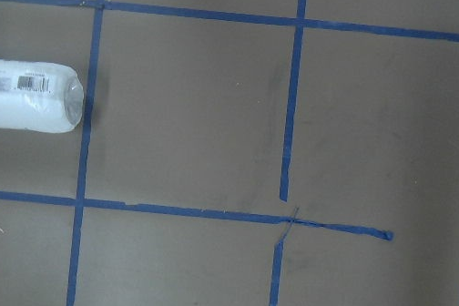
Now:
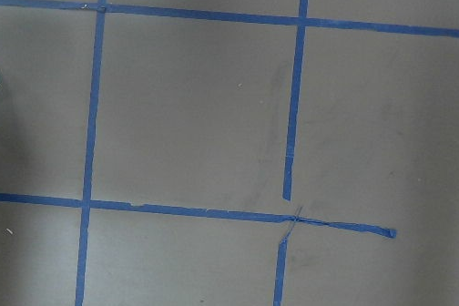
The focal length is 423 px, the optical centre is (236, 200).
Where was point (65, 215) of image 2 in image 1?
[57, 214]
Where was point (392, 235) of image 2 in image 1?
[389, 237]
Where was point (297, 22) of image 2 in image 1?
[295, 23]
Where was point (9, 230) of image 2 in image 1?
[0, 229]
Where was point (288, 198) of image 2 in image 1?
[284, 199]
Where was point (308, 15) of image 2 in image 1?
[306, 17]
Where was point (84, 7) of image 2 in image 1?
[82, 4]
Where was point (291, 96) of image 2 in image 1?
[289, 96]
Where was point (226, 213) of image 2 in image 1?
[222, 214]
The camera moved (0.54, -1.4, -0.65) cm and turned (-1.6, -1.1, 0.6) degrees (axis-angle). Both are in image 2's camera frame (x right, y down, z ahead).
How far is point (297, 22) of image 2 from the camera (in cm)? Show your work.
Match in image 1: (295, 23)
Lens distortion: small
Without the rotation = (295, 23) rotated by (1.6, 1.1, -0.6) degrees = (302, 8)
Parallax in y = 8 - 22 = -14 px
Pixels from centre = 8 - 200 = -192 px
Depth = (focal length * move down - pixels from centre * move ahead) / parallax = (423 * (-1.4) - (-192) * (-0.65)) / (-14) = (-592.2 - 124.8) / (-14) = -717 / (-14) = 51.2 cm
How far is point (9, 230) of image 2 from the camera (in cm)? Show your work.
Match in image 1: (0, 229)
Lens distortion: small
Without the rotation = (0, 229) rotated by (1.6, 1.1, -0.6) degrees = (11, 219)
Parallax in y = 219 - 230 = -11 px
Pixels from centre = 219 - 200 = 19 px
Depth = (focal length * move down - pixels from centre * move ahead) / parallax = (423 * (-1.4) - 19 * (-0.65)) / (-11) = (-592.2 - (-12.35)) / (-11) = -579.85 / (-11) = 52.7 cm
